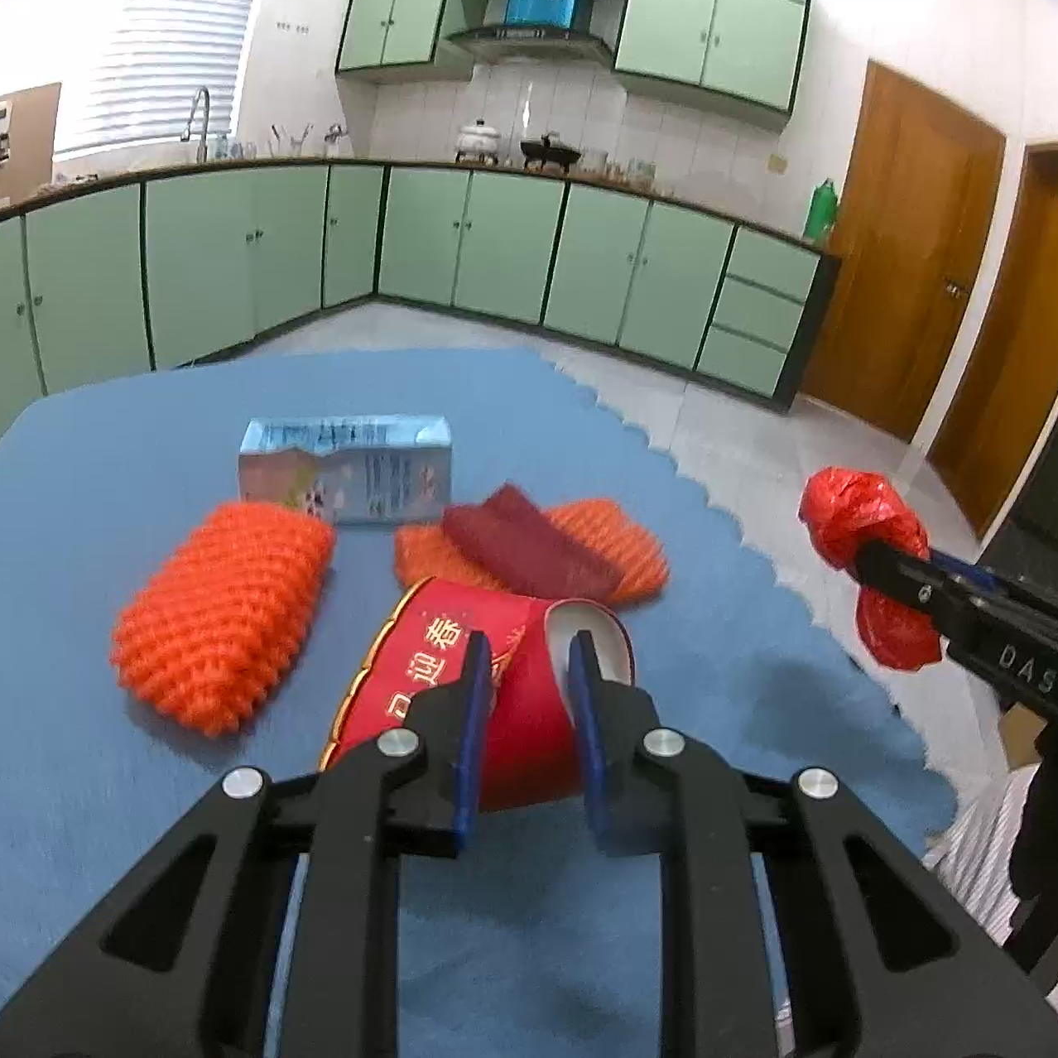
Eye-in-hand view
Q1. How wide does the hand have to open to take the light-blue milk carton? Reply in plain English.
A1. Around 0.059 metres, I'd say.

